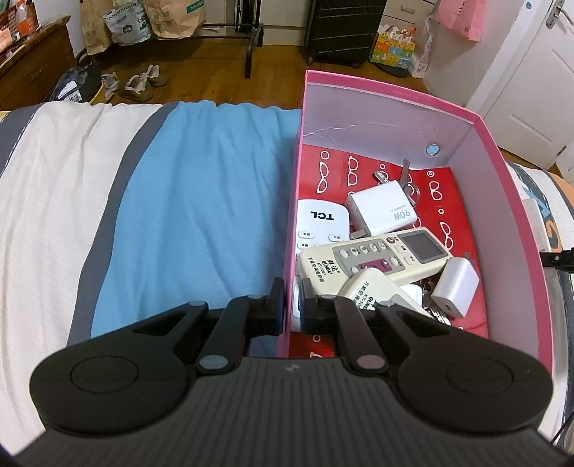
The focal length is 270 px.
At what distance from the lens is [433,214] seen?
270mm

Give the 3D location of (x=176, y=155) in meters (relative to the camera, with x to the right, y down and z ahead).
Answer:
(-0.135, -0.085, 0.300)

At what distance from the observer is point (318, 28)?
1074mm

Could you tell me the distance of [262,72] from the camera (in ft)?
3.803

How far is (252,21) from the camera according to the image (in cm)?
117.0

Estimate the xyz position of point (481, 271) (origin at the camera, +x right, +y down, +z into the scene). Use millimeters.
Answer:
(206, 48, 231)

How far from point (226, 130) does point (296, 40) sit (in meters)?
1.360

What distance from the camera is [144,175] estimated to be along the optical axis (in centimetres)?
28.0

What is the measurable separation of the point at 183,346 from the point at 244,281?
16.8 cm

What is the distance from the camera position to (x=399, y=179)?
297mm

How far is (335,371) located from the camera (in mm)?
58

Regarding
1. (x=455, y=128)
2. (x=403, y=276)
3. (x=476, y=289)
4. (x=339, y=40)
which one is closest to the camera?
(x=403, y=276)

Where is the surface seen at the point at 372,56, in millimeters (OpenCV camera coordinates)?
(503, -1003, 1325)

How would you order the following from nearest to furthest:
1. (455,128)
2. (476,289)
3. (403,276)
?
(403,276)
(476,289)
(455,128)

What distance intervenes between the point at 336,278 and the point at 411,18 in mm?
1737

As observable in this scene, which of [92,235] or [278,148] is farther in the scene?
[278,148]

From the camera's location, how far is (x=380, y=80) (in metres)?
1.291

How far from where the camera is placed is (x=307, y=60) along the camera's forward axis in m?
1.244

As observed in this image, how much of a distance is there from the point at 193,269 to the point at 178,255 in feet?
0.071

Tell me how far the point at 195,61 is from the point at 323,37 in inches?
26.24

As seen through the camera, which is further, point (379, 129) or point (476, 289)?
point (379, 129)

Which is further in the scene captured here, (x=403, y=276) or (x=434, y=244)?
(x=434, y=244)

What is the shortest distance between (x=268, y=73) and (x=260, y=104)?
0.264m
